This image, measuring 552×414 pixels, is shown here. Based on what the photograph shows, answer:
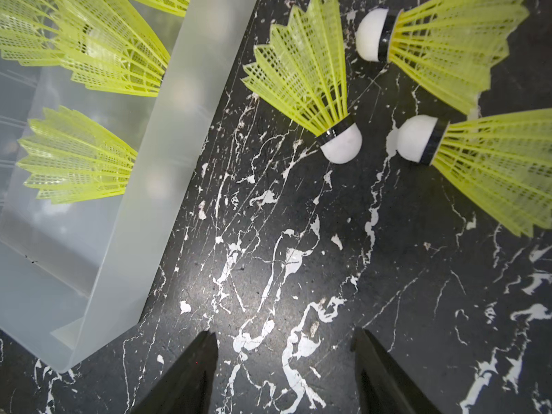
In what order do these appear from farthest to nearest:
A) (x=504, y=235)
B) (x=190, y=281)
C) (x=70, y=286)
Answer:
(x=70, y=286), (x=190, y=281), (x=504, y=235)

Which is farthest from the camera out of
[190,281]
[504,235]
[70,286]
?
[70,286]

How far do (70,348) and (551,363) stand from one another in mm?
320

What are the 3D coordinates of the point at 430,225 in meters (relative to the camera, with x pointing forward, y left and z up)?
(0.153, -0.105, -0.012)

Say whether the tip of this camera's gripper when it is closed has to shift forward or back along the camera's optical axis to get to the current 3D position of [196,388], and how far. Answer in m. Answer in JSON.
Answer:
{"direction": "back", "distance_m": 0.019}

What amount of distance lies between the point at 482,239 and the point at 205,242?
7.78 inches

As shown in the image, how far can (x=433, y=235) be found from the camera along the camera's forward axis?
152 millimetres

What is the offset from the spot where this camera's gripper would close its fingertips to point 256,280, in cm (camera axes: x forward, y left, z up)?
(8.6, 1.9, -0.2)

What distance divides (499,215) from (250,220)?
0.152 metres

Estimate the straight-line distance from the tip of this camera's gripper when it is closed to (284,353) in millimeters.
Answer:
99

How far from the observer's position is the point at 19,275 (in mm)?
208

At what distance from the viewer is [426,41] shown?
0.392 ft

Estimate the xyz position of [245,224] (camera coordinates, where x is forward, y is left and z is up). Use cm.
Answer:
(18.1, 2.3, -1.3)

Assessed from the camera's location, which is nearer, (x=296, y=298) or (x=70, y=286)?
(x=296, y=298)

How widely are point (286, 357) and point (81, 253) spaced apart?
0.198 metres

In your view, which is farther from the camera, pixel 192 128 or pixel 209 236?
pixel 209 236

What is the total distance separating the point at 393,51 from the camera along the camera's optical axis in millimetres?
138

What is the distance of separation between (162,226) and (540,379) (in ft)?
0.905

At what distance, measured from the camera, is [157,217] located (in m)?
0.170

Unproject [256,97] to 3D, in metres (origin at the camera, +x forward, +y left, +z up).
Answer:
(0.176, 0.014, 0.077)

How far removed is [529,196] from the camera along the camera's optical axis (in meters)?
0.102

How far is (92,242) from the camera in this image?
0.211m

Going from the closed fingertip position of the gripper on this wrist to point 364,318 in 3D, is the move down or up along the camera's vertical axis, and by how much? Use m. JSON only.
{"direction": "down", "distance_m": 0.023}

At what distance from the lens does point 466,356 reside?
150 mm

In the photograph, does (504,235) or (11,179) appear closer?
(504,235)

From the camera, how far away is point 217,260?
7.39 inches

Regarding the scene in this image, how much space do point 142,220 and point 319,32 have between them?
149 mm
